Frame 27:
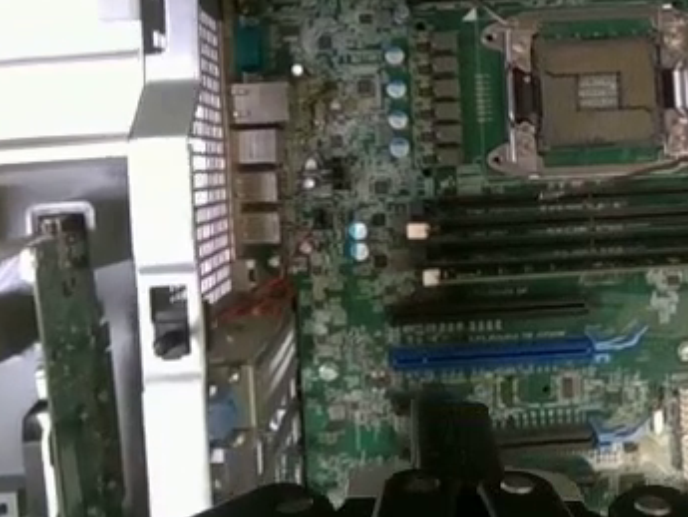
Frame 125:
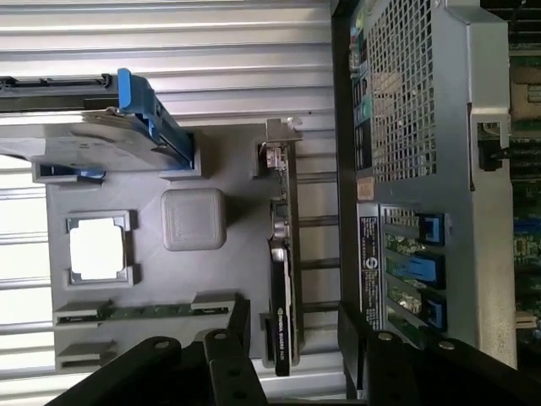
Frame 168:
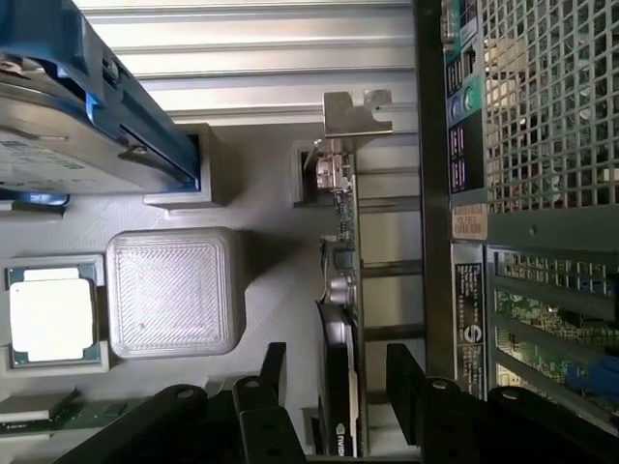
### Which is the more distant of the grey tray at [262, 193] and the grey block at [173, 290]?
The grey tray.

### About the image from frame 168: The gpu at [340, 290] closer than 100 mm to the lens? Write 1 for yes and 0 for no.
0

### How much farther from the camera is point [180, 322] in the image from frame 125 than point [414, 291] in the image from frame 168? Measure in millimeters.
44 mm.

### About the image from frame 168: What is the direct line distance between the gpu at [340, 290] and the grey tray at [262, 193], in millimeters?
89 mm.

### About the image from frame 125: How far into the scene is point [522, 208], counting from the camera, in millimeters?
290 mm.

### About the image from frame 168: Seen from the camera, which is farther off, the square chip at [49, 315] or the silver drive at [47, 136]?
The square chip.

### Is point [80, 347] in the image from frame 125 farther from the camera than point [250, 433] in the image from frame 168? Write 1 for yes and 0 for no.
1

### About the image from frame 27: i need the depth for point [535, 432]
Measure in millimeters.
362 mm.

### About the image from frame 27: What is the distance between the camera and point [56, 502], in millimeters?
317 mm.

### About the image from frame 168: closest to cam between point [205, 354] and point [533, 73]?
Point [205, 354].

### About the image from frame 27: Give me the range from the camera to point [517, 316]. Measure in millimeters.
350 mm.

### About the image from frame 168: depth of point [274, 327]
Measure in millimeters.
220 mm.

